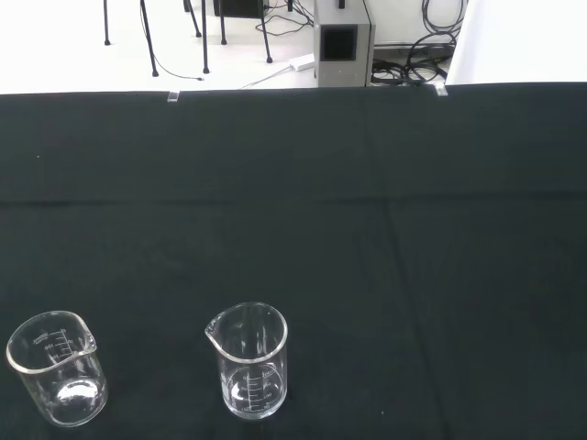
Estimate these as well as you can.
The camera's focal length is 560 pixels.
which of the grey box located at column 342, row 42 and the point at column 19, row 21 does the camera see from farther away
the point at column 19, row 21

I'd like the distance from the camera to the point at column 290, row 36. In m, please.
2.955 meters

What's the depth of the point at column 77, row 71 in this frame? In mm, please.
2589 millimeters

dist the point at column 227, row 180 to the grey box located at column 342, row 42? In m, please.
1.511 meters

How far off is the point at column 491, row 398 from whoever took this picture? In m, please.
0.560 meters

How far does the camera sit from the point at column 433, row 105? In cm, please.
100.7 centimeters

